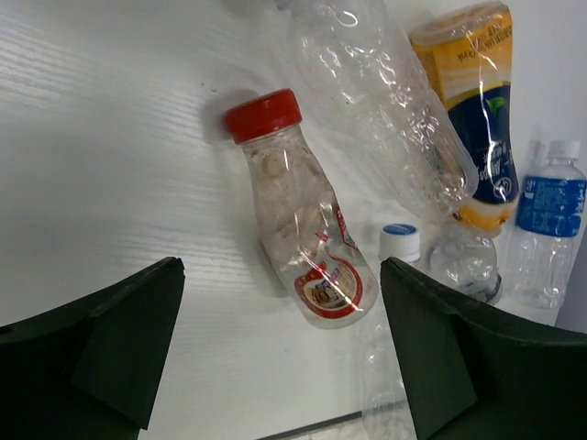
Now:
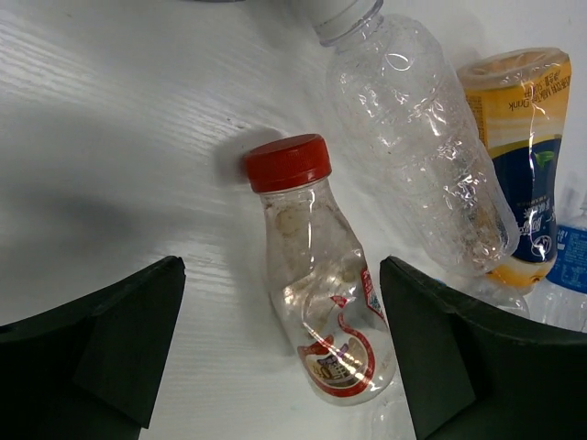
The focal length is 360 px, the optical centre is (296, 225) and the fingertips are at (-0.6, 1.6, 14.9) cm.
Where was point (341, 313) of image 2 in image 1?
[326, 246]
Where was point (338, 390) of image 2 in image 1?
[333, 311]
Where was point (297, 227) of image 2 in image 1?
[281, 168]
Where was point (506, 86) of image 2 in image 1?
[454, 39]
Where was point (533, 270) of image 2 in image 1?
[497, 212]
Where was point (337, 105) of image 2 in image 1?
[299, 65]
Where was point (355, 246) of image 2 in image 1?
[328, 187]
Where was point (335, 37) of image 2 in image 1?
[289, 1]
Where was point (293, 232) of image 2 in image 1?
[279, 173]
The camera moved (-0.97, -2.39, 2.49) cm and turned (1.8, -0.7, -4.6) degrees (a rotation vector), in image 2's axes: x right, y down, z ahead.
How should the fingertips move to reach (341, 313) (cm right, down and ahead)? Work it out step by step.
Same point in image 1: (326, 246)
Lens distortion: small
With the camera's turn undone = (326, 246) rotated by (-1.8, 0.7, 4.6) degrees = (328, 260)
Parallax in y = 260 - 313 = -53 px
Pixels from centre = 260 - 225 = 35 px
Depth = (focal length * move down - pixels from centre * move ahead) / parallax = (360 * (-2.39) - 35 * 2.49) / (-53) = (-860.4 - 87.15) / (-53) = -947.55 / (-53) = 17.9 cm
Right of the camera = (x - centre x) * depth / focal length = (341 - 296) * 17.9 / 360 = 2.2 cm
Down from the camera = (y - centre y) * depth / focal length = (313 - 225) * 17.9 / 360 = 4.4 cm
Offset = (right, down, depth) - fingertips = (2.2, 4.4, 17.9) - (-0.6, 1.6, 14.9) = (2.8, 2.8, 3.0) cm
Between the fingers? no
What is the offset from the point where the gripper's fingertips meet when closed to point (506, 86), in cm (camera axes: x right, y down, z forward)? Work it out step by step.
Same point in image 1: (454, 39)
Lens distortion: small
With the camera's turn undone = (454, 39) rotated by (-1.8, 0.7, 4.6) degrees = (471, 65)
Parallax in x = 471 - 506 = -35 px
Pixels from centre = 471 - 296 = 175 px
Depth = (focal length * move right - pixels from centre * move ahead) / parallax = (360 * (-0.97) - 175 * 2.49) / (-35) = (-349.2 - 435.75) / (-35) = -784.95 / (-35) = 22.4 cm
Right of the camera ~ 13.3 cm
Down from the camera ~ -8.7 cm
Offset = (right, down, depth) - fingertips = (13.3, -8.7, 22.4) - (-0.6, 1.6, 14.9) = (13.9, -10.3, 7.5) cm
Between the fingers? no
